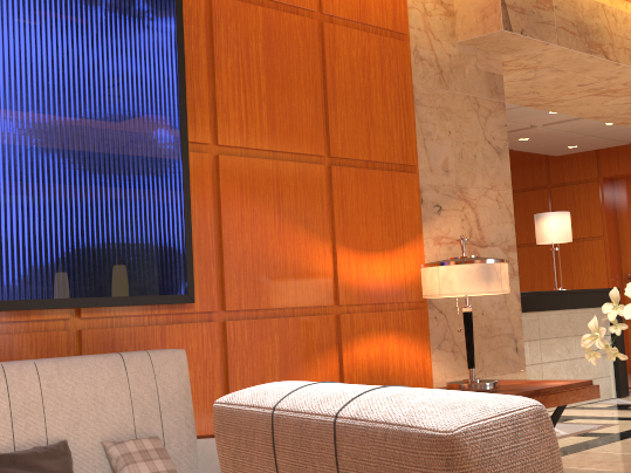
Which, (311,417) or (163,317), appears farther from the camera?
(163,317)

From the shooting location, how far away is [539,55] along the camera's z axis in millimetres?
7101

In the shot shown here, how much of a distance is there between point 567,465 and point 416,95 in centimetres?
255

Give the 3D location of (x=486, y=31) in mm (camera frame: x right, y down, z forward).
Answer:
(1078, -1296, 6468)

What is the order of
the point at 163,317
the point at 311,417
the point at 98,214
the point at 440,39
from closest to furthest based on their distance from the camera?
the point at 311,417 < the point at 98,214 < the point at 163,317 < the point at 440,39

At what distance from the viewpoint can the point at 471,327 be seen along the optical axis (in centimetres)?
534

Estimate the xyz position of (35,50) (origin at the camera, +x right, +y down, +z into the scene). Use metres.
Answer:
(-1.15, -0.76, 4.27)

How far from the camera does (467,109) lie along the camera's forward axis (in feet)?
21.8

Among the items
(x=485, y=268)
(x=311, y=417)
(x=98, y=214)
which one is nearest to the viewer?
(x=311, y=417)

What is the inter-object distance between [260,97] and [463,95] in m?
1.86

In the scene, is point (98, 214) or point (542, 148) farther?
point (542, 148)

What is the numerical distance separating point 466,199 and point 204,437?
281 centimetres

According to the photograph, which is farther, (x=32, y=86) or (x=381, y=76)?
(x=381, y=76)

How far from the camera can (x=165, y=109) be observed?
473 centimetres

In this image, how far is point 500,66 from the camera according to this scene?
275 inches

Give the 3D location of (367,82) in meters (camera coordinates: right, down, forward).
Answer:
(0.29, -0.88, 5.87)

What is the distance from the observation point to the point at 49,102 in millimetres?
4296

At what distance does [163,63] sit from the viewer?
187 inches

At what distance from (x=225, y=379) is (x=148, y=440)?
0.89 m

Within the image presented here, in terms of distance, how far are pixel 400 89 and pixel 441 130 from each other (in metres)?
0.48

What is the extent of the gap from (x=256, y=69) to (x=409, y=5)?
148cm

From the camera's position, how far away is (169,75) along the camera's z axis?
477cm

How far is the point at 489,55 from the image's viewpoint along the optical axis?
6.90 m
